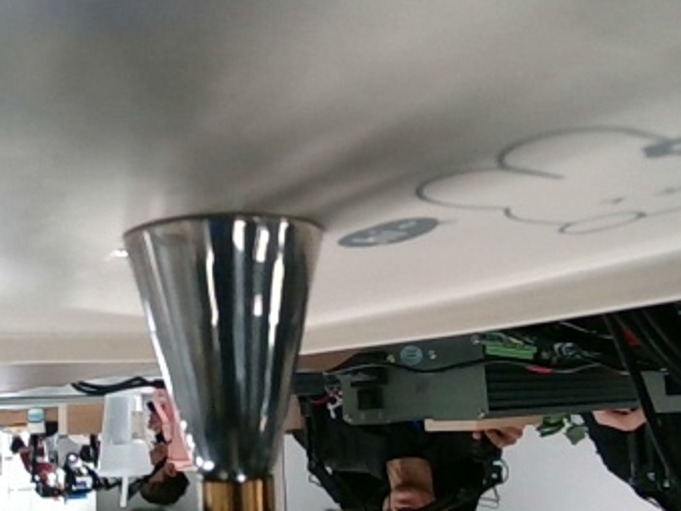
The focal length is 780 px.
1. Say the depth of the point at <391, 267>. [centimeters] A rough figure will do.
21
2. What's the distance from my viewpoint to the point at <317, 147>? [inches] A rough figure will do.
4
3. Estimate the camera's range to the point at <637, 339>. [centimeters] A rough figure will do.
31
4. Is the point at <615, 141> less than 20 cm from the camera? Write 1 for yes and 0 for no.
1
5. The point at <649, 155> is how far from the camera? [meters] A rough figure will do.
0.12
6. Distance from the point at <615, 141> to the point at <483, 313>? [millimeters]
140
